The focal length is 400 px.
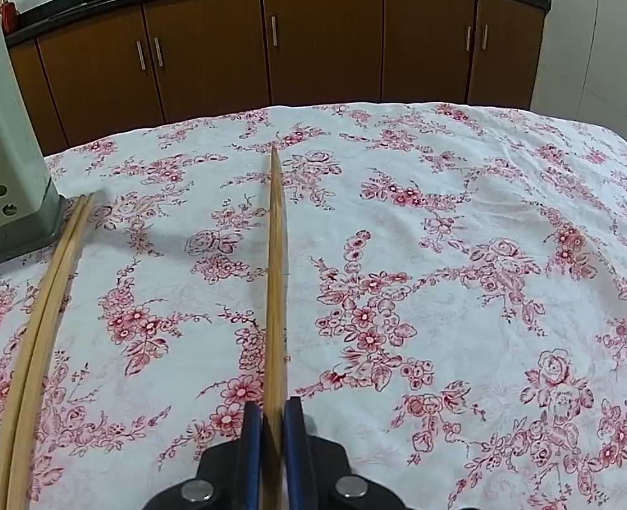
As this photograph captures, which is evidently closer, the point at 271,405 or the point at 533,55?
the point at 271,405

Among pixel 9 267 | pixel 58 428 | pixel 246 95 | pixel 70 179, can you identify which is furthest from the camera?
pixel 246 95

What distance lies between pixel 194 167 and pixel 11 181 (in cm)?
12.4

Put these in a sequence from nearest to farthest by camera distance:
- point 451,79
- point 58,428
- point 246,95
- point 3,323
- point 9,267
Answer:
point 58,428
point 3,323
point 9,267
point 246,95
point 451,79

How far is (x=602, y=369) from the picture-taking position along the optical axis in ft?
0.449

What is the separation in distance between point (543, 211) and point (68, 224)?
29.6cm

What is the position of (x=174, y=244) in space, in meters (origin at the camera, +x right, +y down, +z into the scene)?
(-0.072, -0.007, 0.196)

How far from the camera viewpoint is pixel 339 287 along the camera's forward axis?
17.4 centimetres

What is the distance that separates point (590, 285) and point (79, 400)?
251 millimetres

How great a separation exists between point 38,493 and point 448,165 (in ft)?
0.985

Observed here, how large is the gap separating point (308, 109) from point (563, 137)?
0.280 meters

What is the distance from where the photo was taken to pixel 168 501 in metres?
0.061

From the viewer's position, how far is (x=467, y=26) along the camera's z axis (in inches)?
49.79

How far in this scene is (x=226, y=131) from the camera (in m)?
0.304

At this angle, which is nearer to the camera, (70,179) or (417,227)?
(417,227)

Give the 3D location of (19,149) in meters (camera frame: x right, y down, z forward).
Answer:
(-0.160, -0.067, 0.171)

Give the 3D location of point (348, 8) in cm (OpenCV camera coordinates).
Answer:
(14.0, -85.9, 116.8)

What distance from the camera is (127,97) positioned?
3.878ft

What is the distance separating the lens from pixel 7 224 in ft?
0.599

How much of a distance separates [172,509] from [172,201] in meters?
0.198

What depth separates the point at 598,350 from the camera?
145 mm

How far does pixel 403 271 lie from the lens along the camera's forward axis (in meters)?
0.182

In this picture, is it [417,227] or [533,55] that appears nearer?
[417,227]
